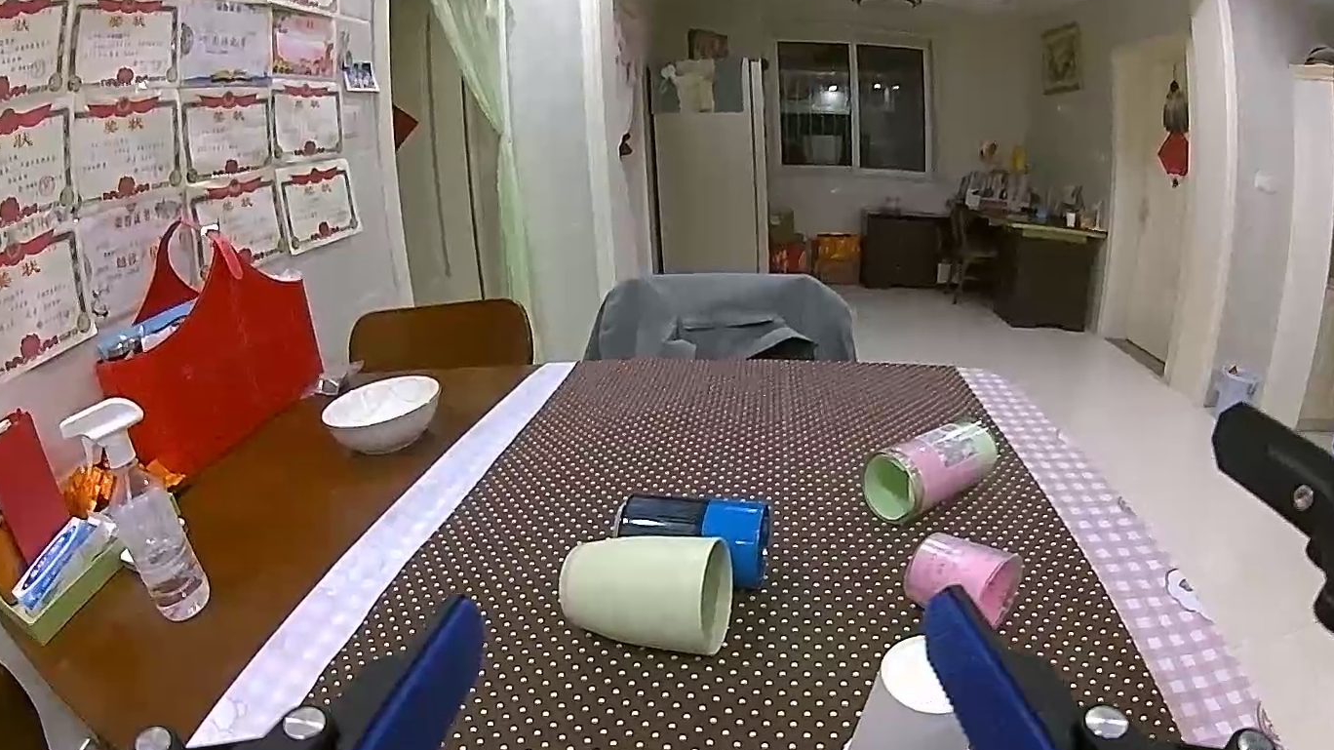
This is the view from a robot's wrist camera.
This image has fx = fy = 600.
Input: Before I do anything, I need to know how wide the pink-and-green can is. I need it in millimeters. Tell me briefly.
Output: 62 mm or so.
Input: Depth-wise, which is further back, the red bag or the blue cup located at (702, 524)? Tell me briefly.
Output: The red bag, I'd say.
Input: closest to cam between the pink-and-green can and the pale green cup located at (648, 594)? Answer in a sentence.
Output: The closer one is the pale green cup.
